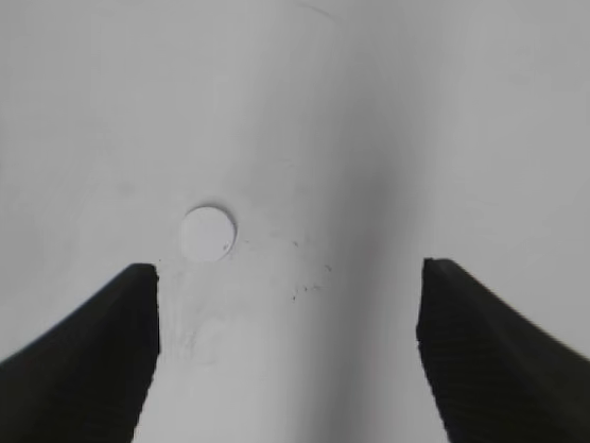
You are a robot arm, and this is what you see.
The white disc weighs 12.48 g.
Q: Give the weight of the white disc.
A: 12.48 g
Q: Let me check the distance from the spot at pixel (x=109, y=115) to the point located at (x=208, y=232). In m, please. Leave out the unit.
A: 0.108
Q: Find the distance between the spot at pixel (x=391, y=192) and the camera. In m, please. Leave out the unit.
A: 0.375
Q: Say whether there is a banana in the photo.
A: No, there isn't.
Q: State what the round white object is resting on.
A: A pale, flat surface.
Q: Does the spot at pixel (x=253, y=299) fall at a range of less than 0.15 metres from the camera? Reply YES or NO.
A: NO
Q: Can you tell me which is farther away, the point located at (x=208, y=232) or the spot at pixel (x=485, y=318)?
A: point located at (x=208, y=232)
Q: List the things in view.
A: A small white disc, a pale surface with a few dark specks, and two black gripper fingers.
